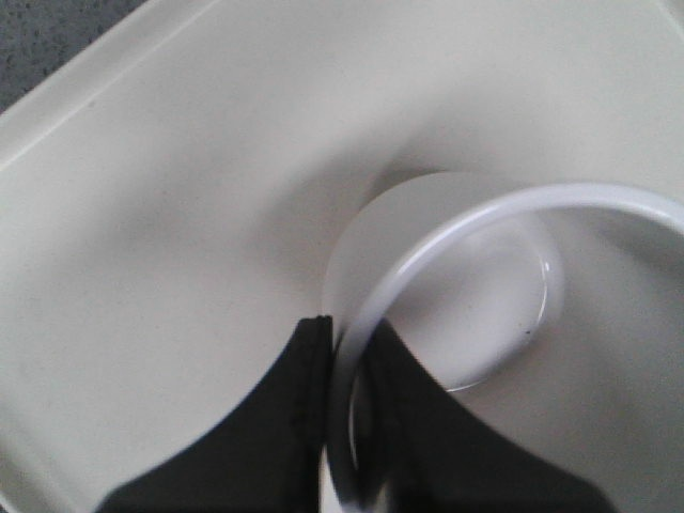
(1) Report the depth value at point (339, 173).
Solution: Approx. 0.20 m
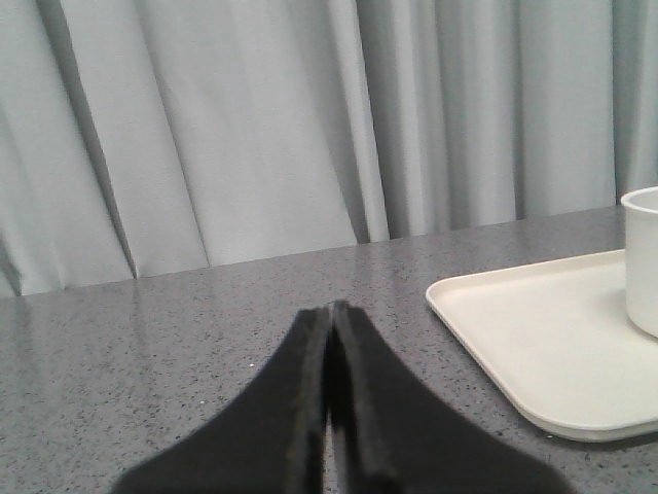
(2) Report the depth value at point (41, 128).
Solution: Approx. 0.56 m
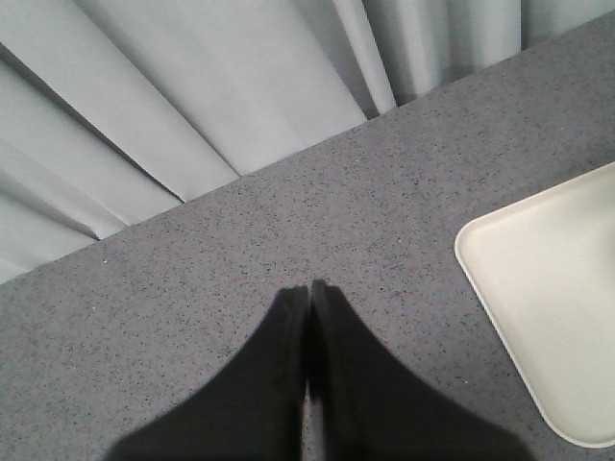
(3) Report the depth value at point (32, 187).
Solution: Approx. 0.59 m
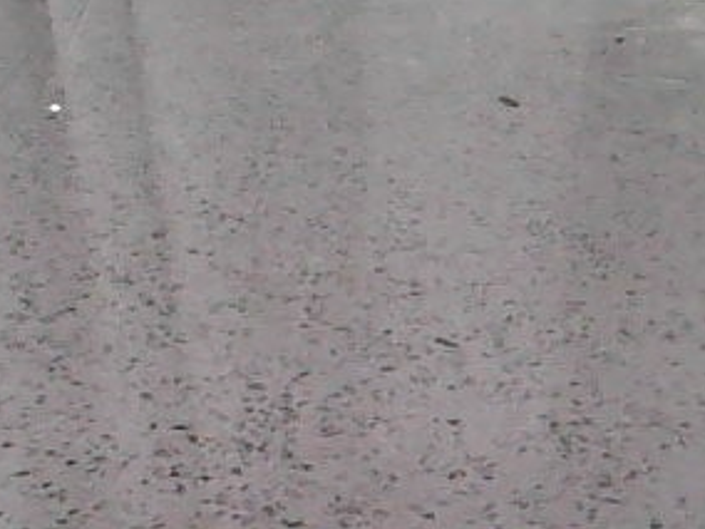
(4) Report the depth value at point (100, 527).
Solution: Approx. 0.23 m
